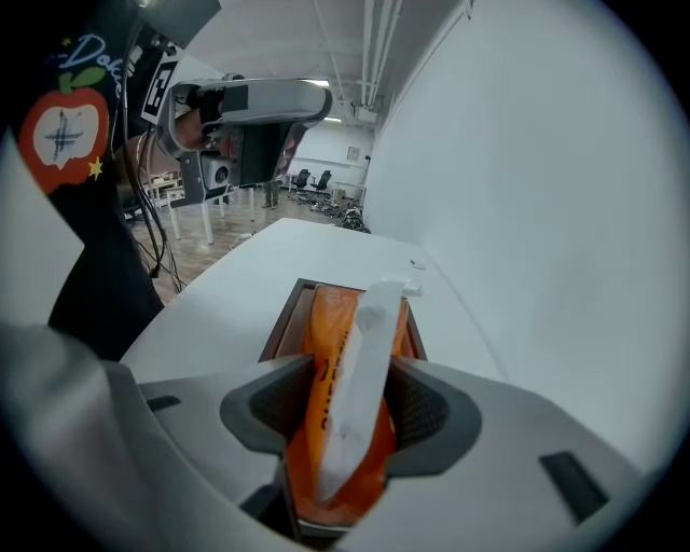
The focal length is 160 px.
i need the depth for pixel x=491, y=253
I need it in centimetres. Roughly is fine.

36

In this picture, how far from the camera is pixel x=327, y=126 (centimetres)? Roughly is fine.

532

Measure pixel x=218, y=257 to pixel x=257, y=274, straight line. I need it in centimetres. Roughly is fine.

237

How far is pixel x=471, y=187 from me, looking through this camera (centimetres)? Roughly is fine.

44

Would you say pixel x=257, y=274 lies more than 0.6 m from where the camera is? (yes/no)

no

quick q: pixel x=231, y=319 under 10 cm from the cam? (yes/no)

no

